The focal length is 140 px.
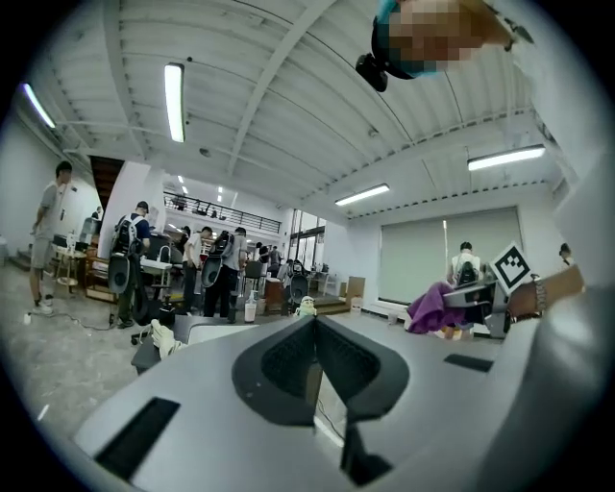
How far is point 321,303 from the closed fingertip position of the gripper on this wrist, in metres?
3.91

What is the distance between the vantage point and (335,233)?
519.1cm

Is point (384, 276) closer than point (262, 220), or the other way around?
point (384, 276)

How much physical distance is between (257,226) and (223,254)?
4253mm

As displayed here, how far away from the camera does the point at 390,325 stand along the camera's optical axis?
9.032 feet

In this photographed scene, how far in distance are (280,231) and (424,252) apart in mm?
5206

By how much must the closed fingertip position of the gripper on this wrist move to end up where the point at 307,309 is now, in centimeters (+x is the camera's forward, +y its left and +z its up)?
(58.9, 1.8, -27.6)

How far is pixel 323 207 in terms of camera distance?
411.4cm

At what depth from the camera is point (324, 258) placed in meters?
5.30

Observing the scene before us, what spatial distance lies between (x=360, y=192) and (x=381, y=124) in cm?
124.2

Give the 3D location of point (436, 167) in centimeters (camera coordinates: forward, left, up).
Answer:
(174.2, -207.5, 126.1)

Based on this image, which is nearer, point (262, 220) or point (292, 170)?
point (292, 170)

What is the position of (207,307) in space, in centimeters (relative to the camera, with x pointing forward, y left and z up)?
(183.0, 153.7, -95.2)

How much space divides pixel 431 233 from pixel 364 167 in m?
2.34

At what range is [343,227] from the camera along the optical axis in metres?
4.96

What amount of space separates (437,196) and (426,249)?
1.26 m

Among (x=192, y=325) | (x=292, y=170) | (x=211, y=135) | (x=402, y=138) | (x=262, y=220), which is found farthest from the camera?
(x=262, y=220)

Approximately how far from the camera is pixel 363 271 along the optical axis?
4.09 metres

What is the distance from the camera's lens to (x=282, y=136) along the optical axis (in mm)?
1772

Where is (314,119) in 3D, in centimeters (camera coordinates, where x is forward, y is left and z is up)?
(145.2, -6.9, 153.6)

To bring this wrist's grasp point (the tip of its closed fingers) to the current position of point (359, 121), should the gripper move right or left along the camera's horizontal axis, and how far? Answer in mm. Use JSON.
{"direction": "right", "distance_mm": 601}

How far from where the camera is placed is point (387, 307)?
328.1cm

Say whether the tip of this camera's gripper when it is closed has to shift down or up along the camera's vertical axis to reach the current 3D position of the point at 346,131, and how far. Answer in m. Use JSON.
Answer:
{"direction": "up", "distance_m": 1.523}

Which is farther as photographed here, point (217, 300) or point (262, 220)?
point (262, 220)

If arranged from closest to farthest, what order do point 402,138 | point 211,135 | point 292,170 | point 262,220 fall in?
point 402,138 < point 211,135 < point 292,170 < point 262,220

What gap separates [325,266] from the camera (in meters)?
4.63

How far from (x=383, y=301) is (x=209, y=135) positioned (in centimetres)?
511.1
